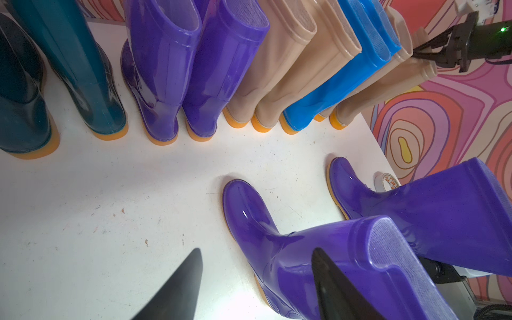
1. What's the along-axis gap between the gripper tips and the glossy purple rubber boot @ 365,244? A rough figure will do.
In the gripper's forward direction, the gap from the tips to the glossy purple rubber boot @ 365,244 measures 3 cm.
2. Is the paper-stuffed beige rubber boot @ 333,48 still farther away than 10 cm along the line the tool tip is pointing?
yes
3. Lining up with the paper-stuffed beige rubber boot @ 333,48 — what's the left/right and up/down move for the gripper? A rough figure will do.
To face the paper-stuffed beige rubber boot @ 333,48 head-on, the hand should translate 12 cm right and 10 cm up.
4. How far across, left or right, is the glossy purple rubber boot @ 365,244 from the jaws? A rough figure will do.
The lateral move that lines the hand up with the glossy purple rubber boot @ 365,244 is 8 cm right.
